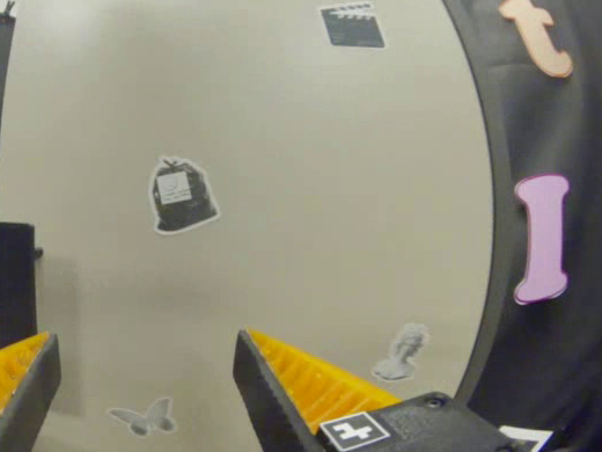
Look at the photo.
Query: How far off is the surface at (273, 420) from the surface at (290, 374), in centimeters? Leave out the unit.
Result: 2.2
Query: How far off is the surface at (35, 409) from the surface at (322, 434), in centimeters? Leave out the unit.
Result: 9.6
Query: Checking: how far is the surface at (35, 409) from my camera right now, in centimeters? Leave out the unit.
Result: 9.1
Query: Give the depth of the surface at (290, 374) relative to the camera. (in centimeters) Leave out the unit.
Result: 12.5
